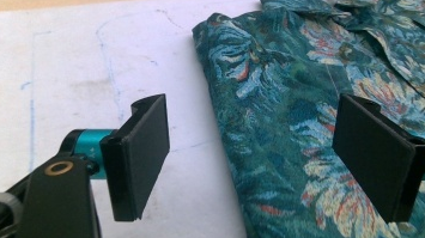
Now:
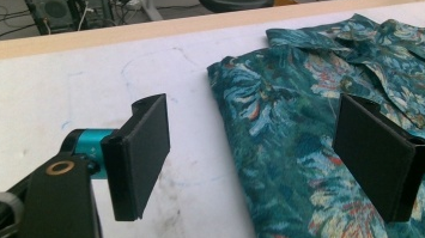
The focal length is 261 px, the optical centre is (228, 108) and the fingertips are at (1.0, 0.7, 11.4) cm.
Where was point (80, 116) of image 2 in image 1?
[44, 77]
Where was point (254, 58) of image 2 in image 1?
[245, 20]
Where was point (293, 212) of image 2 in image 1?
[284, 181]
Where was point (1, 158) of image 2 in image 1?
out of view
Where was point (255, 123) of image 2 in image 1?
[243, 85]
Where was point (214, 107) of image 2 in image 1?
[198, 70]
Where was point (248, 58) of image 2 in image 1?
[238, 20]
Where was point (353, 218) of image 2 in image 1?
[352, 189]
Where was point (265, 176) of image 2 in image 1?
[252, 141]
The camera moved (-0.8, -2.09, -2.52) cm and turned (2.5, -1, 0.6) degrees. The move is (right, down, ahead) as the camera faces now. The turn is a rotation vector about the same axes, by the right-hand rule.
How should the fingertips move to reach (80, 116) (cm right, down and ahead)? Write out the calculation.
In image 1: (44, 77)
Lens distortion: small
Without the rotation = (44, 77) rotated by (-2.5, 1, -0.6) degrees = (51, 91)
Parallax in x = 51 − 80 = -29 px
Pixels from centre = 51 − 228 = -177 px
Depth = (focal length × move right − pixels from centre × move ahead) / parallax = (261 × (-0.8) − (-177) × (-2.52)) / (-29) = (-208.8 − 446.04) / (-29) = -654.84 / (-29) = 22.6 cm
Right of the camera = (x − centre x) × depth / focal length = (80 − 228) × 22.6 / 261 = -12.8 cm
Down from the camera = (y − centre y) × depth / focal length = (116 − 108) × 22.6 / 261 = 0.7 cm
From the fingertips = (right, down, depth) − fingertips = (-12.8, 0.7, 22.6) − (1.0, 0.7, 11.4) = (-13.8, 0.0, 11.2) cm
Would the fingertips close on that exact spot? no
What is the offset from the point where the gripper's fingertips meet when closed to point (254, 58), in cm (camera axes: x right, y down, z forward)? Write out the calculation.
In image 1: (245, 20)
Lens distortion: small
Without the rotation = (245, 20) rotated by (-2.5, 1, -0.6) degrees = (248, 32)
Parallax in y = 32 − 58 = -26 px
Pixels from centre = 32 − 108 = -76 px
Depth = (focal length × move down − pixels from centre × move ahead) / parallax = (261 × (-2.09) − (-76) × (-2.52)) / (-26) = (-545.49 − 191.52) / (-26) = -737.01 / (-26) = 28.3 cm
Right of the camera = (x − centre x) × depth / focal length = (254 − 228) × 28.3 / 261 = 2.8 cm
Down from the camera = (y − centre y) × depth / focal length = (58 − 108) × 28.3 / 261 = -5.4 cm
From the fingertips = (right, down, depth) − fingertips = (2.8, -5.4, 28.3) − (1.0, 0.7, 11.4) = (1.8, -6.1, 16.9) cm
Would the fingertips close on that exact spot? no
